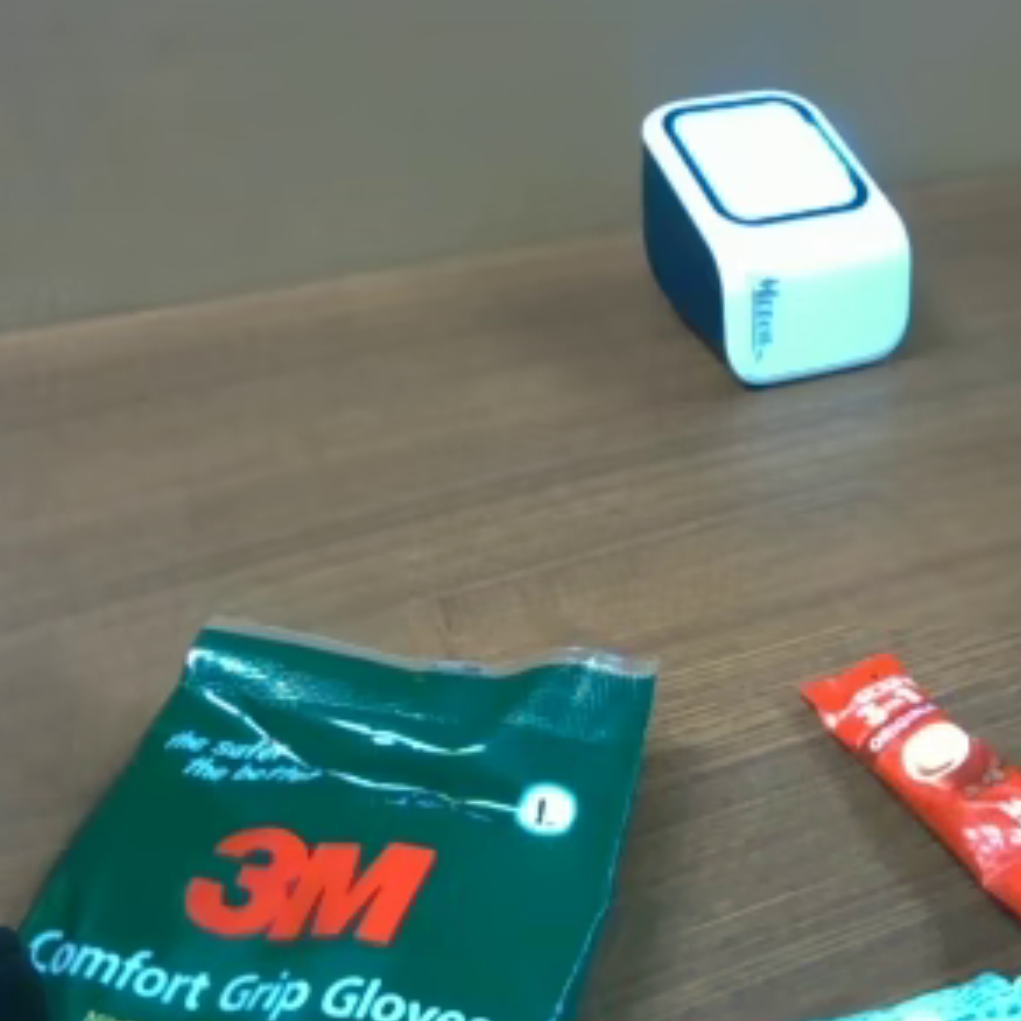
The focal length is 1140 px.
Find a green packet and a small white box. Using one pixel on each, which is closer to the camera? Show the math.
Green packet: pixel (309, 931), depth ≈ 25.3 cm
Small white box: pixel (767, 218), depth ≈ 46.7 cm
Depths: 25.3 < 46.7
Closer to the camera: green packet
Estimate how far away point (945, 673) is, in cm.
34.6
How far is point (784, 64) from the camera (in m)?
0.607
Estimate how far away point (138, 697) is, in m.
0.344
